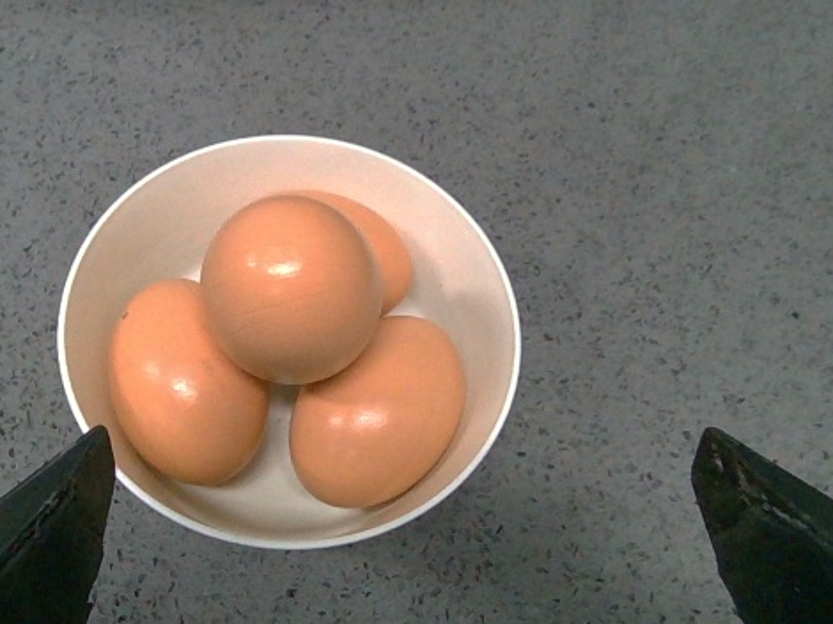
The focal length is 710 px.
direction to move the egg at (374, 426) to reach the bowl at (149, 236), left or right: left
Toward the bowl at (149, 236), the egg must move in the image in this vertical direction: up.
